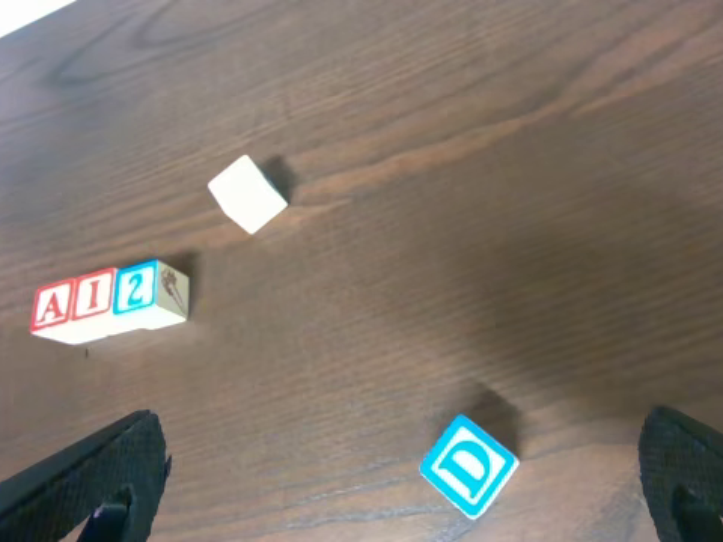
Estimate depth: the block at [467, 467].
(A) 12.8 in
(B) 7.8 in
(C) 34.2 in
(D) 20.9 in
B
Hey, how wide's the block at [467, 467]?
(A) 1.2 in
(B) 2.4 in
A
